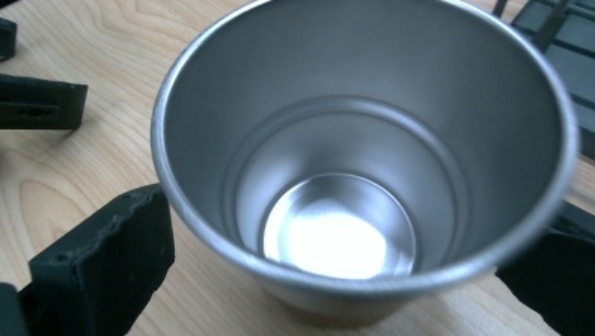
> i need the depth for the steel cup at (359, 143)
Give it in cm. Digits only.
11.9
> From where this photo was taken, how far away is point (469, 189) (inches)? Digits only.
3.4
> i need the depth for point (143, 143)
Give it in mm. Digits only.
171
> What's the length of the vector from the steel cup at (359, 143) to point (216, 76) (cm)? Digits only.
5.7
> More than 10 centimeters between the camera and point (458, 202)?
No.
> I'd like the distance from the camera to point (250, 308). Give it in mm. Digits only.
122
